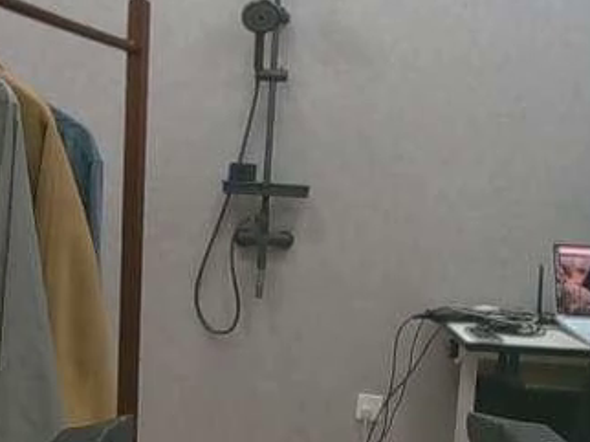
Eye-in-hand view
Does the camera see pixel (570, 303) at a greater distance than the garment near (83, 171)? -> yep
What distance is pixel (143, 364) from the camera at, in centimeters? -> 242 centimeters
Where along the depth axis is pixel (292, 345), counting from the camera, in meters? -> 2.43 meters
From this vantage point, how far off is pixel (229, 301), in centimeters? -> 242 centimeters
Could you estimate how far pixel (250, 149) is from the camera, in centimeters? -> 240 centimeters
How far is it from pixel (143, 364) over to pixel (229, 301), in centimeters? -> 37 centimeters
